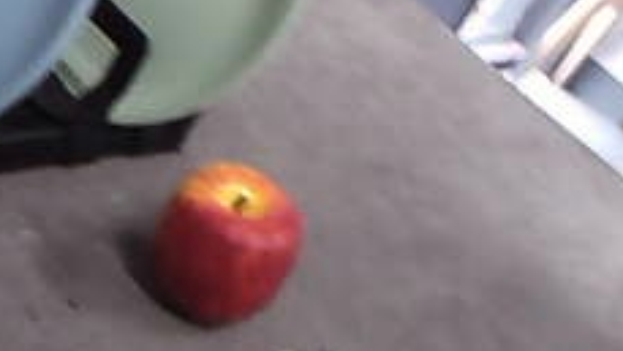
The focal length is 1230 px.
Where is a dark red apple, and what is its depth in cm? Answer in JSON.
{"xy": [227, 240], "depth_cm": 57.0}
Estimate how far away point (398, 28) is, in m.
1.075
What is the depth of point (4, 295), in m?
0.547
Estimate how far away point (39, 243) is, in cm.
59.1
